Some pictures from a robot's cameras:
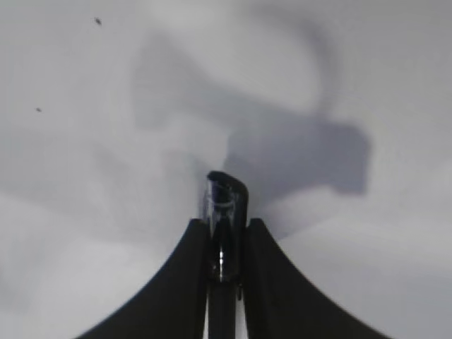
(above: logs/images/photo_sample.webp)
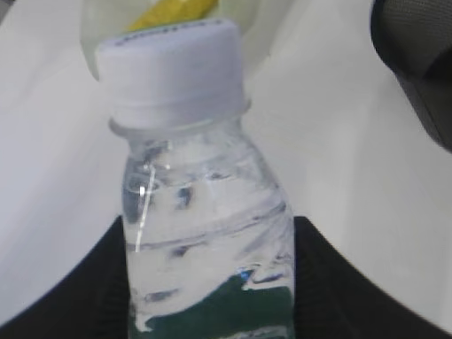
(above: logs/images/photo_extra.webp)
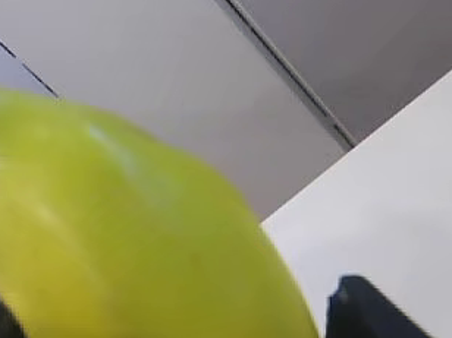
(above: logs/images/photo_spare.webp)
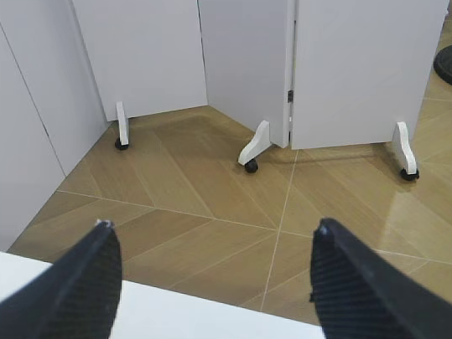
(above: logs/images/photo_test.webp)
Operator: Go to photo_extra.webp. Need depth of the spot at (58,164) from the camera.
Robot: 51.9 centimetres
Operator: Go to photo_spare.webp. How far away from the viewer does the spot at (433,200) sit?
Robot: 66.1 centimetres
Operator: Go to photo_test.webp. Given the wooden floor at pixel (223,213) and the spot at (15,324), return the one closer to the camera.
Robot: The spot at (15,324)
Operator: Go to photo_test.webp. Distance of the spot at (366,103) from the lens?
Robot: 128.2 centimetres
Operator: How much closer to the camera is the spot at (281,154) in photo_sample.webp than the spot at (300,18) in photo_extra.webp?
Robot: 25.8 centimetres
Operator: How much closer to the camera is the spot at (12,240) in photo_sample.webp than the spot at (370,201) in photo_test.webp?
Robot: 112.8 centimetres
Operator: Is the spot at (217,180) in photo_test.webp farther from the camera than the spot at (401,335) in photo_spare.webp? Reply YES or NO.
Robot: YES
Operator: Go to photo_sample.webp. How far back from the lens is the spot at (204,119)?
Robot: 11.9 centimetres
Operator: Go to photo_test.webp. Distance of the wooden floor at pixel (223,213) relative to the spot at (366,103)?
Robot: 55.7 centimetres
